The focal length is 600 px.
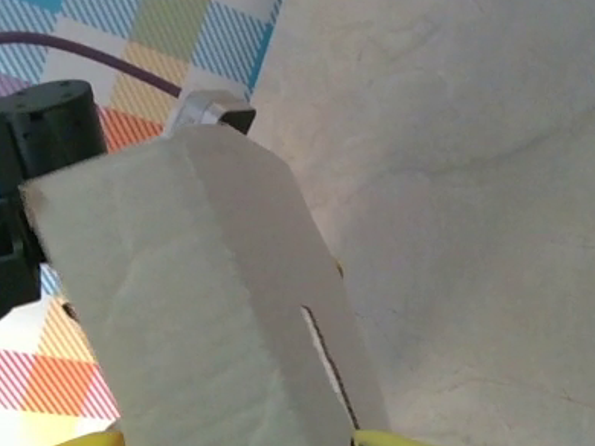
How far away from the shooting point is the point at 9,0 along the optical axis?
668 millimetres

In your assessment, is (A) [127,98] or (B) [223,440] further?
(A) [127,98]

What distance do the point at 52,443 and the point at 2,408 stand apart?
9.4cm

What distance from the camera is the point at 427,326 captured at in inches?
16.50

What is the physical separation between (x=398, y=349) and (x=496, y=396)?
0.09 m

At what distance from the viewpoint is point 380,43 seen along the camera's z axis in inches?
21.75

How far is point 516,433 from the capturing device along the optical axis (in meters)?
0.34

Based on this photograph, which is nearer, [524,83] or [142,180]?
[142,180]

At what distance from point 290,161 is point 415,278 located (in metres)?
0.24

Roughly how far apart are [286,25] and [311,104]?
6.18 inches

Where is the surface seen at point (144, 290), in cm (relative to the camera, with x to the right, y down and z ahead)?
(-2.9, 1.3, 10.9)

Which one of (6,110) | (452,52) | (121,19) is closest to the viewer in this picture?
(6,110)

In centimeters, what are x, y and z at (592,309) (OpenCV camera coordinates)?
(15.1, 4.5, 32.7)

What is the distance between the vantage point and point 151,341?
108 mm

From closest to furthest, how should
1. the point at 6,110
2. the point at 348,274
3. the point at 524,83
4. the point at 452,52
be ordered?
the point at 6,110, the point at 524,83, the point at 452,52, the point at 348,274

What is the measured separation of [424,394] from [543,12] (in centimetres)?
25.8

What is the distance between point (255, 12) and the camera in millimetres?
807

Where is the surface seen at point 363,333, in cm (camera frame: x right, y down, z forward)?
(5.0, 8.6, 47.2)

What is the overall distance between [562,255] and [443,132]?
0.14 meters

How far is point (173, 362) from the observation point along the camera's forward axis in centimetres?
10.9

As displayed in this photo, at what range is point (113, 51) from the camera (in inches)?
28.92

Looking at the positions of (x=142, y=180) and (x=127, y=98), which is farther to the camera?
(x=127, y=98)

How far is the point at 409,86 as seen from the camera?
0.50 metres
